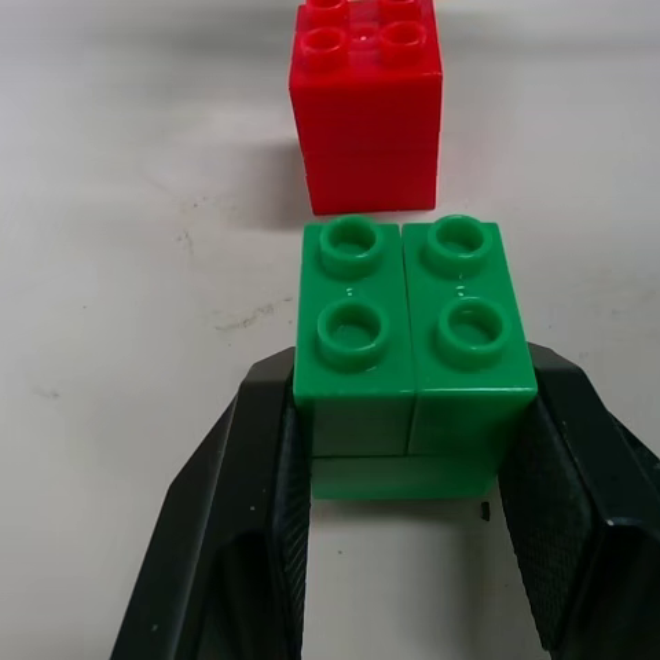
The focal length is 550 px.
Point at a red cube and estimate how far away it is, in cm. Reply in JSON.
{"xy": [367, 103], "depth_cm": 10.9}
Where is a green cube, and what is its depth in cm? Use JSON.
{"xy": [406, 338], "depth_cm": 7.6}
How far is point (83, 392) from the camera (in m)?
0.12
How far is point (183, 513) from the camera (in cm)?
6.3
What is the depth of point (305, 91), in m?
0.11
